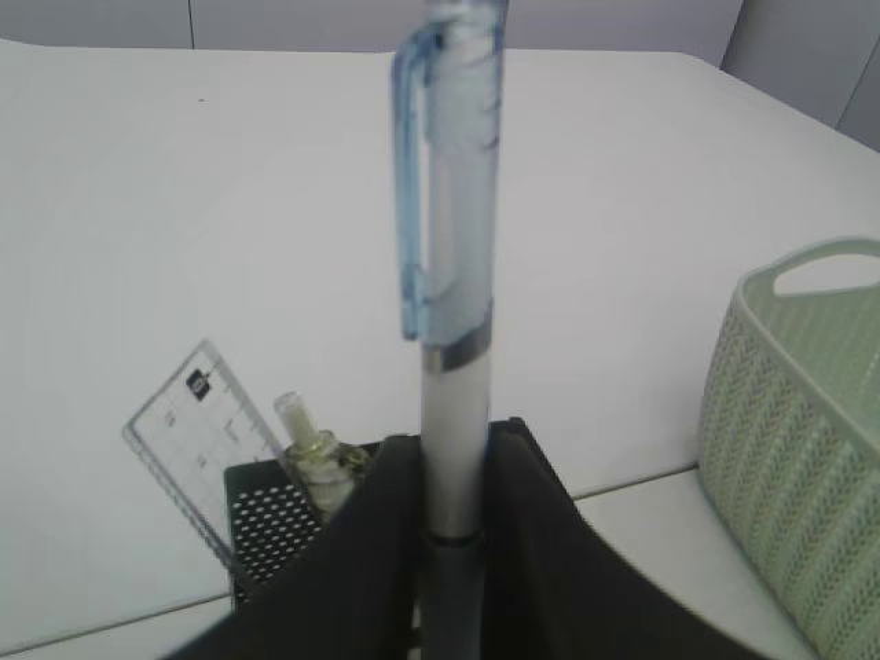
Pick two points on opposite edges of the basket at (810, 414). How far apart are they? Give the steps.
Physical size ≈ 13.7 cm
Edge pixels: (789, 256), (789, 615)
Size in the image = 615 - 256 = 359 px
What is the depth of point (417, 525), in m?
0.110
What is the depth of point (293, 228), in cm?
42.0
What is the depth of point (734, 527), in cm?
26.8
